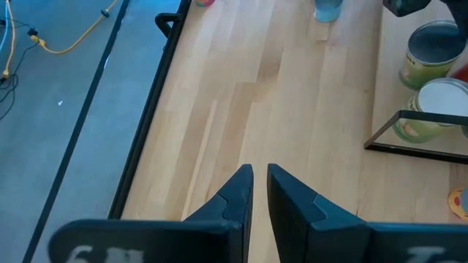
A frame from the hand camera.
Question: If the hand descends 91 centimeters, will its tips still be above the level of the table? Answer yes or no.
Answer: No

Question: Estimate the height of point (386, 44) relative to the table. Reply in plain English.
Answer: Its height is 4.4 centimeters.

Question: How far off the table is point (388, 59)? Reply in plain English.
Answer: It's 4.4 centimeters up.

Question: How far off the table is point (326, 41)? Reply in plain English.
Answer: Its height is 0.0 centimeters.

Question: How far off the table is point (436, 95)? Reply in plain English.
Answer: It's 13.9 centimeters up.

